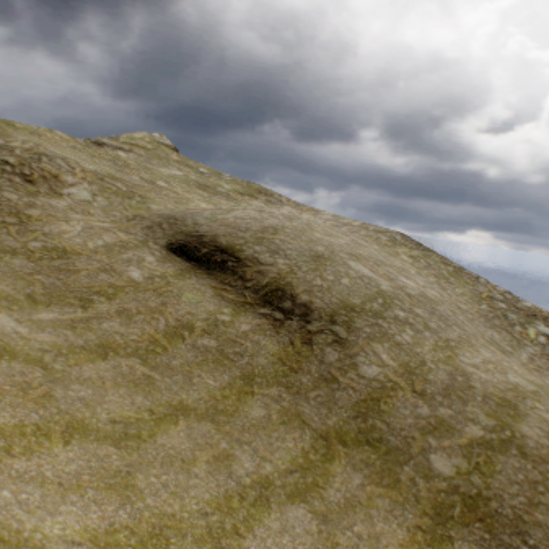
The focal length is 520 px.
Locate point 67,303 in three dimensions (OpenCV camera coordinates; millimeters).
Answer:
(-6603, 929, 16451)

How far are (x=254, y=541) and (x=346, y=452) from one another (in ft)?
14.6

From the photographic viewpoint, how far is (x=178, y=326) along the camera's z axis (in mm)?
17376

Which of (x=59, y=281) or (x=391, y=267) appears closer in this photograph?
(x=59, y=281)

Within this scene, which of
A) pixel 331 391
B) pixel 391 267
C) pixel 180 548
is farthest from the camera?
pixel 391 267

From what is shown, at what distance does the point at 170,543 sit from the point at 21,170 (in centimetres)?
2216

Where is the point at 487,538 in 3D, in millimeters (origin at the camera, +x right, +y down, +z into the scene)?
(4875, 6037, 12287)

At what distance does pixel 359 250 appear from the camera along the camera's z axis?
28579 mm

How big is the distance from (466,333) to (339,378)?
10.5 metres

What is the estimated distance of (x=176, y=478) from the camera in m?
10.9

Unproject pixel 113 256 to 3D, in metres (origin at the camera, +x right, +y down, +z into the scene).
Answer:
(-6.44, -0.72, 20.57)

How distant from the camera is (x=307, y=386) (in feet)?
52.4

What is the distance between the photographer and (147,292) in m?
18.8

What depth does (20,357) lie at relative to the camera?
12.5m

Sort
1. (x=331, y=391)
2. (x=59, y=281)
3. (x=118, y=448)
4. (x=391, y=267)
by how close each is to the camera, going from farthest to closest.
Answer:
1. (x=391, y=267)
2. (x=59, y=281)
3. (x=331, y=391)
4. (x=118, y=448)

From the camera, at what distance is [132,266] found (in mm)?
20261

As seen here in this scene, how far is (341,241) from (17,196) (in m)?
16.1

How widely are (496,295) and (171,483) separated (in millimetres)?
31858

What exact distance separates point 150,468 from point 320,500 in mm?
3988

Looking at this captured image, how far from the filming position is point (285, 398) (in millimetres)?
15383

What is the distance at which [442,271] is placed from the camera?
3799 cm

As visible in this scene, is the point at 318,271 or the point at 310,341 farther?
the point at 318,271

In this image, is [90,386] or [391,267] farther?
[391,267]
